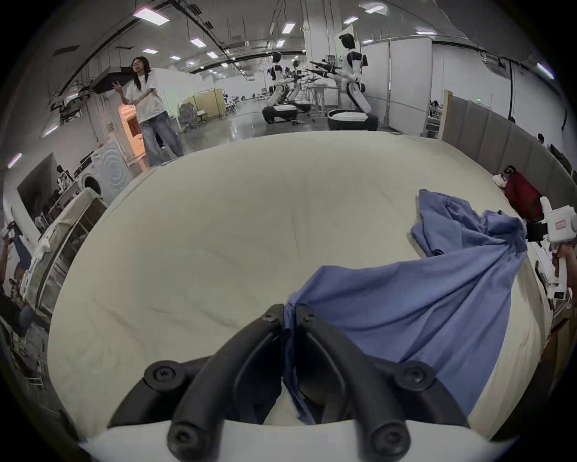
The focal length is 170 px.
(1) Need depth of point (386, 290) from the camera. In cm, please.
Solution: About 16.3cm from the camera.
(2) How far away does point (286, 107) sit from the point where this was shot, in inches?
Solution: 111.1in or so.
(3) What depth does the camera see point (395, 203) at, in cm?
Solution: Approximately 31.5cm.
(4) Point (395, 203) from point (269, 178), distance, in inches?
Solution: They're about 12.0in apart.
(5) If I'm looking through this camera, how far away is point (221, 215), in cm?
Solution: Close to 33.8cm.
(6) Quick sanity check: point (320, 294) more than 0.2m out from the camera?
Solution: no
